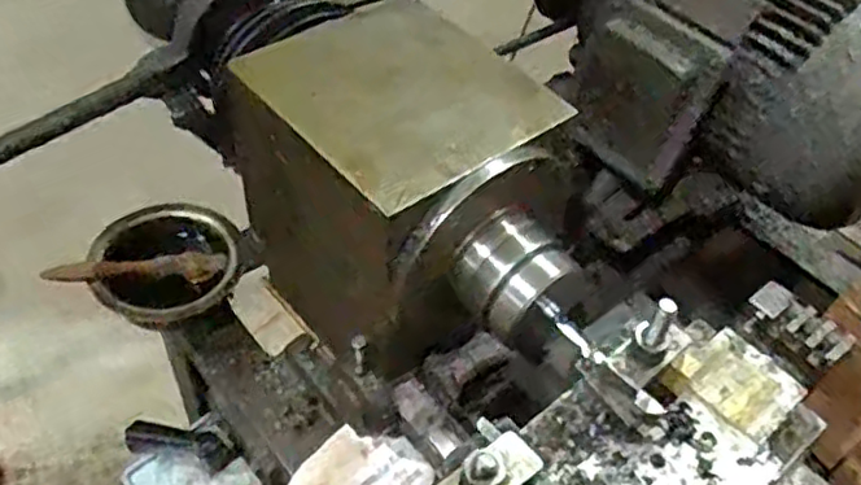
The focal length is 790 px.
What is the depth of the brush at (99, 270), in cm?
70.7
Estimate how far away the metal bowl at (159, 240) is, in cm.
72.6
